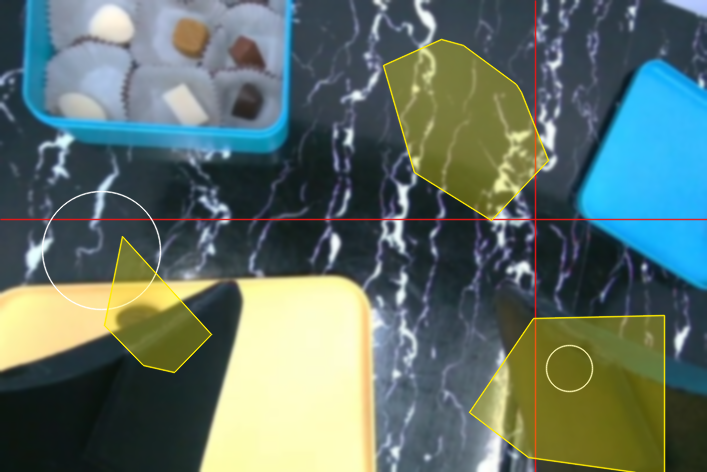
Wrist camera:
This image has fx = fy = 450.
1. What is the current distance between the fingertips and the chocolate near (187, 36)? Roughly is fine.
324 mm
